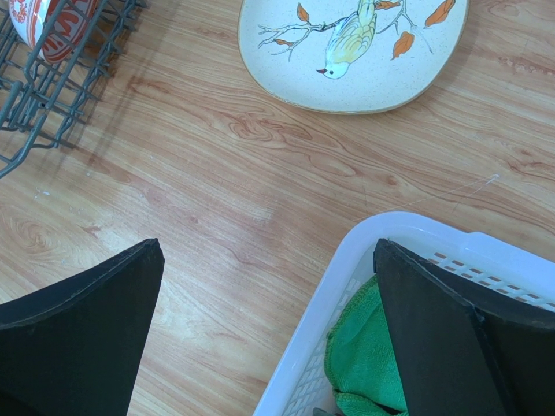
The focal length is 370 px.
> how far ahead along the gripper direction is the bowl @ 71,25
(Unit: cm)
approx. 26.3 cm
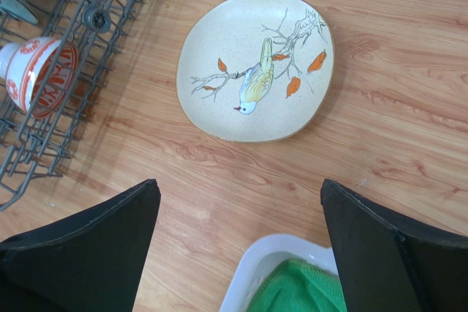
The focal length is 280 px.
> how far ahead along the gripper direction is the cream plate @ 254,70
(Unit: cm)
approx. 23.1 cm
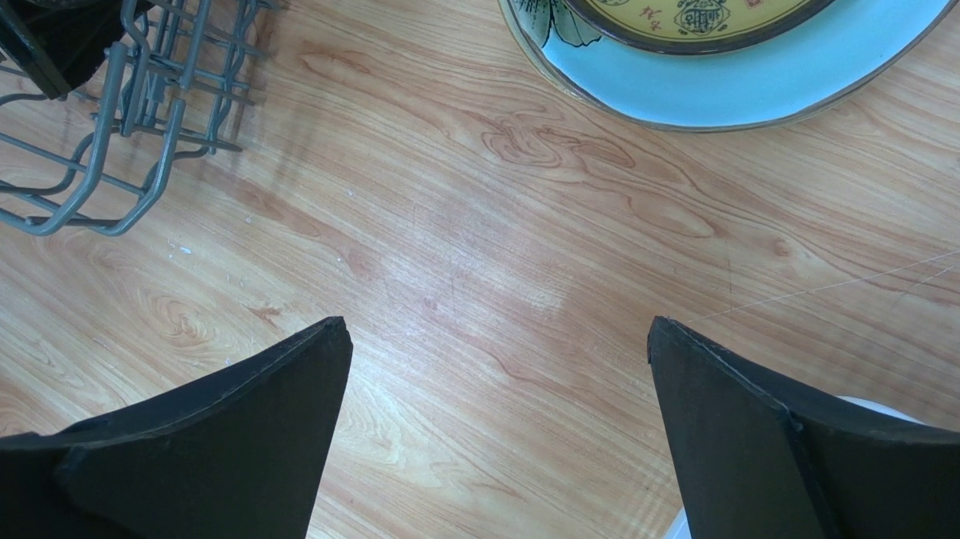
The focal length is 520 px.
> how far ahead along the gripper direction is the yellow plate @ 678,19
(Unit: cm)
approx. 14.9 cm
